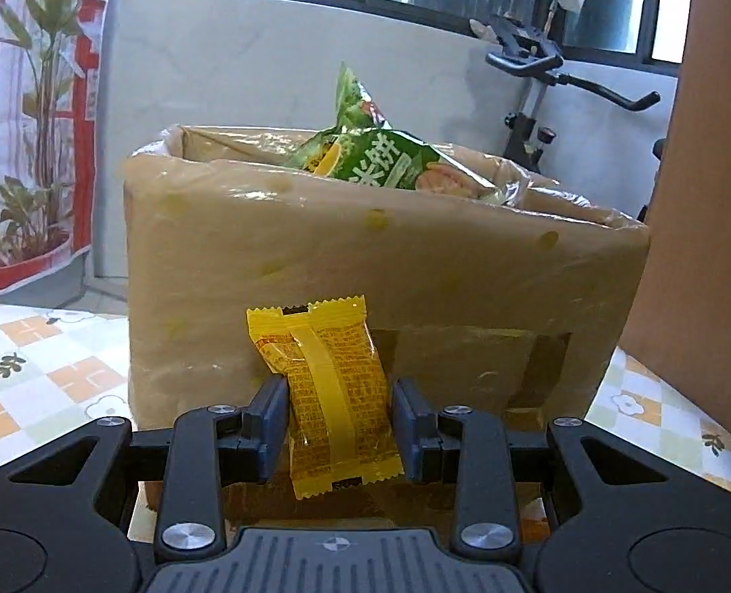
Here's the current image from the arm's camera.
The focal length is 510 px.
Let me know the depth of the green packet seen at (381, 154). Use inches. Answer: 13.4 inches.
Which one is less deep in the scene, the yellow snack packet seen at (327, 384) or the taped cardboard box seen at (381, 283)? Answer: The yellow snack packet.
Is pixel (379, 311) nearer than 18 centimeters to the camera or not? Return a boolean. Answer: False
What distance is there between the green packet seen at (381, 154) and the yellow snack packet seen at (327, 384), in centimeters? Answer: 22.9 centimeters.
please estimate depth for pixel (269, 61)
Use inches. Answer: 58.3 inches.
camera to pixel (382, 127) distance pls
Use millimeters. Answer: 347 millimeters.
